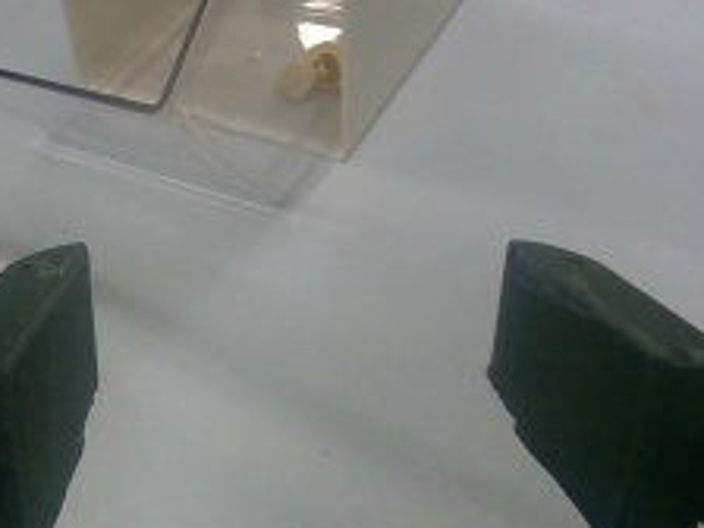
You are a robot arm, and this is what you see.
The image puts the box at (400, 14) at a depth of 269 mm.
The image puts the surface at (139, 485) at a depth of 179 mm.
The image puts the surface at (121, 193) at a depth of 257 mm.
